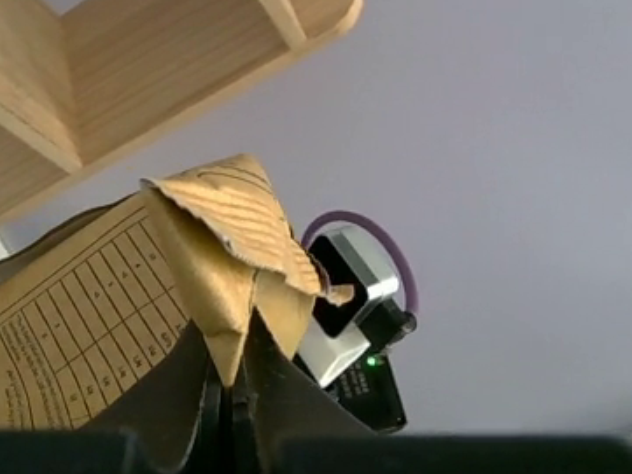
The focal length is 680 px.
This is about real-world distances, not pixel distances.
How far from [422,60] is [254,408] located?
2.318 ft

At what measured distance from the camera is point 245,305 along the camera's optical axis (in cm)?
11.5

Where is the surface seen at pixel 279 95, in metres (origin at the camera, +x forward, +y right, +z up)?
(0.769, -0.043, 0.160)

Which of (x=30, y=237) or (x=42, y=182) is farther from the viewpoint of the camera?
(x=30, y=237)

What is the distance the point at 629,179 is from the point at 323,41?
1.377 feet

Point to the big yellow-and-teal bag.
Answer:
[46, 354]

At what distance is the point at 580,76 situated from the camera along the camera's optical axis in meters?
0.74

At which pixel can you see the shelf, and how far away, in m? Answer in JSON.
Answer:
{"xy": [116, 65], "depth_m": 0.591}

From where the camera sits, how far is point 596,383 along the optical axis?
842 mm

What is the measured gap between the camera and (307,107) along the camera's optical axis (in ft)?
2.53

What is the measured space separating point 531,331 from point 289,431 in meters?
0.80

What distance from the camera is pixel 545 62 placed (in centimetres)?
74.1

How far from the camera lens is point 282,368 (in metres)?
0.10

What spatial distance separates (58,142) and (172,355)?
47.9cm

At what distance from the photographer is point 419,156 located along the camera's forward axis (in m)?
0.78

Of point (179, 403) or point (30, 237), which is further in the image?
point (30, 237)

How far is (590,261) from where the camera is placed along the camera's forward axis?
80.0cm

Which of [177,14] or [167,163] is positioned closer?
[177,14]

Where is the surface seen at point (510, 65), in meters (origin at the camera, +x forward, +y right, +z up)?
(0.745, 0.203, 0.182)
